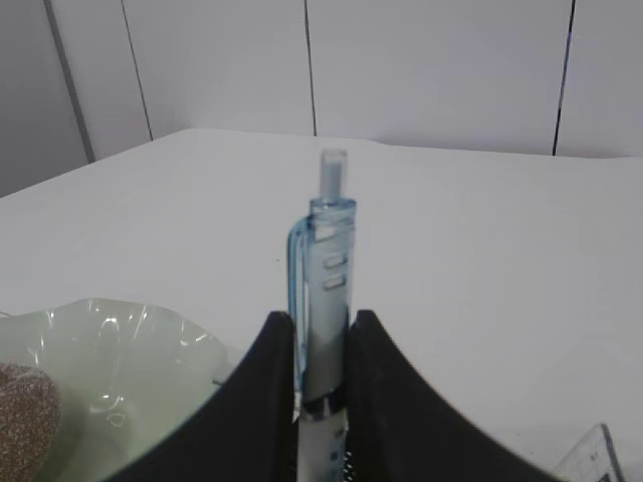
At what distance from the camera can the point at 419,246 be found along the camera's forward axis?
1.635 feet

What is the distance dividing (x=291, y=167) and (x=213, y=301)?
35.8 cm

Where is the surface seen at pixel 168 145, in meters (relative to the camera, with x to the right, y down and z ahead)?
(-0.286, -0.141, 0.911)

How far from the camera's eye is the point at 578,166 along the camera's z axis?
0.676m

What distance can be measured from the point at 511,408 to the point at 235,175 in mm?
526

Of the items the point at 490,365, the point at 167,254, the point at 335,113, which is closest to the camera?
the point at 490,365

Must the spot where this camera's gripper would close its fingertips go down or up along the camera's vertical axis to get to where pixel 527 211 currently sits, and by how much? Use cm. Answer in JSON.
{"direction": "up", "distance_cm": 3.7}

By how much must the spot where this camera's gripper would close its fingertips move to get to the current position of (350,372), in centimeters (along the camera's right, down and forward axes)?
(0.7, 0.7, -1.3)

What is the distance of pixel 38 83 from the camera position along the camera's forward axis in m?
1.035

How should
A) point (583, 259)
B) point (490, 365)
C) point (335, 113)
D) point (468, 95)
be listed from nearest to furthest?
point (490, 365) < point (583, 259) < point (468, 95) < point (335, 113)

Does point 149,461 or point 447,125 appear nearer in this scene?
point 149,461

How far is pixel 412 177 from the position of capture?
0.678 metres

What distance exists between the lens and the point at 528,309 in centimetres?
39.1

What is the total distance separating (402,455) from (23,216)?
701mm

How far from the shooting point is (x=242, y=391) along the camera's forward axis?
82 millimetres

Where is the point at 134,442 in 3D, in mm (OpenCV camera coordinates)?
(-110, 129, 290)

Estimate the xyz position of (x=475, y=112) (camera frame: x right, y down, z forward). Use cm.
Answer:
(23.7, -16.9, 77.0)

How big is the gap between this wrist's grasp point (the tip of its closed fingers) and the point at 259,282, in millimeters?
337

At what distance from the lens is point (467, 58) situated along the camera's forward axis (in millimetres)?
740

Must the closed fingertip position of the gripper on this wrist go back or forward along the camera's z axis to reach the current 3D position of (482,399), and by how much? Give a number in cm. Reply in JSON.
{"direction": "forward", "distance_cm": 18.9}

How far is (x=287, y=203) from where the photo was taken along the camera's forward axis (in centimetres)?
61.8

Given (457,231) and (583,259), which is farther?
(457,231)

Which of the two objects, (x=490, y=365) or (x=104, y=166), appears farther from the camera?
(x=104, y=166)

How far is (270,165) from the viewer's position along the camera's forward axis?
765mm

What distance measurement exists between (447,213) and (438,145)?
283mm

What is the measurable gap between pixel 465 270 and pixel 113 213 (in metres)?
0.439

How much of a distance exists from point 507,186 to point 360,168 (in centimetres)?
20.8
